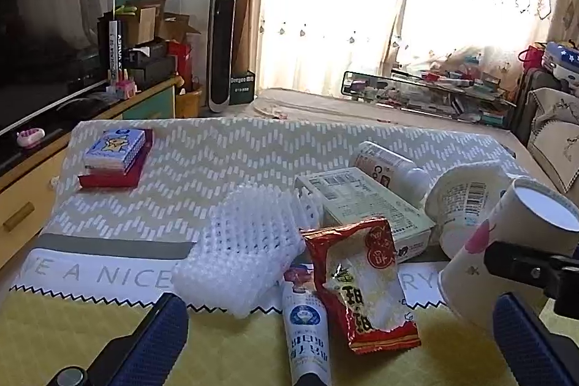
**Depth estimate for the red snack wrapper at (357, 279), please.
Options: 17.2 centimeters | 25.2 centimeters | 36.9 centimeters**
25.2 centimeters

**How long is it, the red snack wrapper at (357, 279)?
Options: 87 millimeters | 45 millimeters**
87 millimeters

